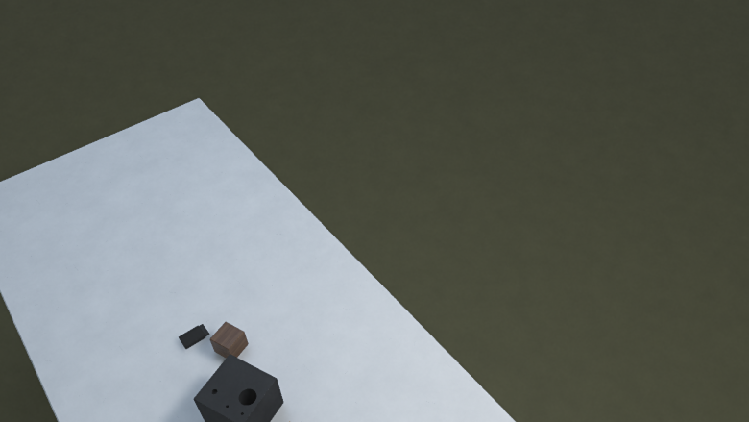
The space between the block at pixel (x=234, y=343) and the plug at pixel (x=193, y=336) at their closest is 2.9 cm.
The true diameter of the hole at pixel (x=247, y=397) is 2.7 cm.
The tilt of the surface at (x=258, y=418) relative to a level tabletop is 90°.
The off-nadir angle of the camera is 44°.
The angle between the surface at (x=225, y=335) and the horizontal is 0°.
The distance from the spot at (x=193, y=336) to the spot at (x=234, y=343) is 9.2 cm.
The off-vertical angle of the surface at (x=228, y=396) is 90°.
